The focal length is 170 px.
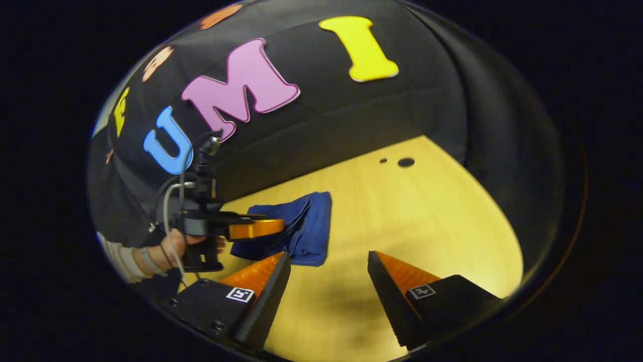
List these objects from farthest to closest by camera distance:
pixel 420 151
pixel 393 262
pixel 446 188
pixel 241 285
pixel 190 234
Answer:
1. pixel 420 151
2. pixel 446 188
3. pixel 190 234
4. pixel 393 262
5. pixel 241 285

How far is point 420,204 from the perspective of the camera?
1.040 feet

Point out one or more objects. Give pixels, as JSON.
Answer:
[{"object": "cream sleeve", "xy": [123, 259]}]

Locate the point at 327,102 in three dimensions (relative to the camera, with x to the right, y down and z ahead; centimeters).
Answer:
(1.5, -28.2, 43.0)

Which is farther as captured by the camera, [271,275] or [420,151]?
[420,151]

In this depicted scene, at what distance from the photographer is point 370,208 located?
1.256 feet

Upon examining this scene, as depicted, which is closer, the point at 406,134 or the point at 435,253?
the point at 435,253

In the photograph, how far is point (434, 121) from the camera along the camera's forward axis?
0.449 metres

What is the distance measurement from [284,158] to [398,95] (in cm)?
47.1

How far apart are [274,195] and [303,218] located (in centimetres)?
27.1

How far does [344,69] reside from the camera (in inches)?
13.68

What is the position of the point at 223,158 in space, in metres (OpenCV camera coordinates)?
(-0.394, -0.119, 0.548)

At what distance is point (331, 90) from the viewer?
1.314ft

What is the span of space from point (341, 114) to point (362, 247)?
0.427 m

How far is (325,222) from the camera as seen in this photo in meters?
0.402

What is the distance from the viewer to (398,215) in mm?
328

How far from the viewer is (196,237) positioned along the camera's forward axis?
0.615 ft

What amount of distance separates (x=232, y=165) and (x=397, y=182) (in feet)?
1.974
